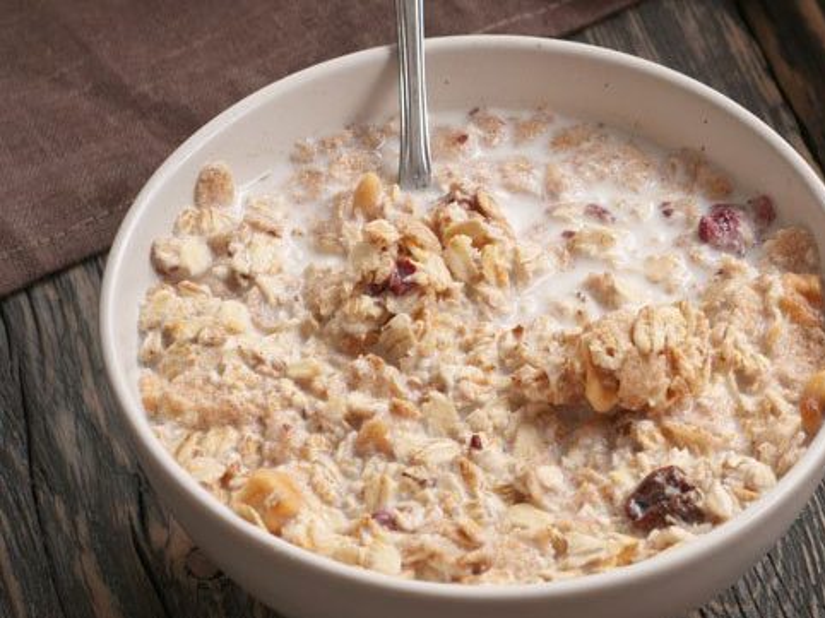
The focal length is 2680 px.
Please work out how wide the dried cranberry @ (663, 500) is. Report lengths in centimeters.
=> It measures about 1.1 cm.
